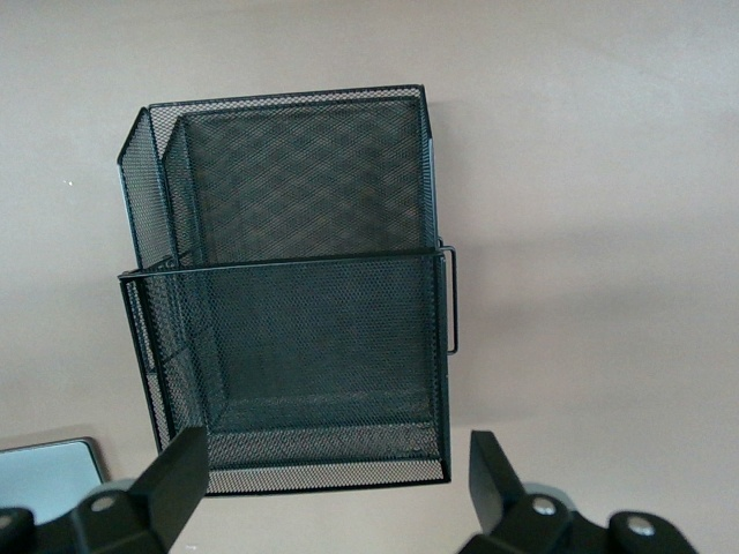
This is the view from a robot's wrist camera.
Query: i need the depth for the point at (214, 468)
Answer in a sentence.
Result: Looking through the camera, the point at (214, 468) is about 40 cm away.
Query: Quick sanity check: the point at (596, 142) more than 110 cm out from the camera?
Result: No
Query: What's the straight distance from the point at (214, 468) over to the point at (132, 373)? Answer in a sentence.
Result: As the crow flies, the point at (214, 468) to the point at (132, 373) is 19 cm.
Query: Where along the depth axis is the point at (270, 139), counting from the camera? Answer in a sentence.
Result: The range from the camera to the point at (270, 139) is 46 cm.
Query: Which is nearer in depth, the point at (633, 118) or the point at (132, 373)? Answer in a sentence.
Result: The nearer to the camera, of the point at (633, 118) and the point at (132, 373), is the point at (633, 118).
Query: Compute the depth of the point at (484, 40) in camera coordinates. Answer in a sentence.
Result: The point at (484, 40) appears at a camera distance of 43 cm.
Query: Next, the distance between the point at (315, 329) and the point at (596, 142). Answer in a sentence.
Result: The distance of the point at (315, 329) from the point at (596, 142) is about 36 cm.
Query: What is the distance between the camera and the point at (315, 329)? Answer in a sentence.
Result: The range from the camera to the point at (315, 329) is 50 cm.
